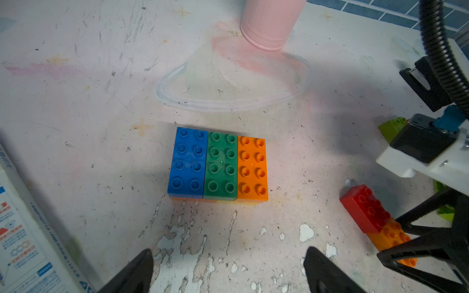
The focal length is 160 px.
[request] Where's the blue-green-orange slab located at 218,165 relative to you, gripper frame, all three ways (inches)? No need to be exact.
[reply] left: 0 inches, up: 0 inches, forward: 3 inches
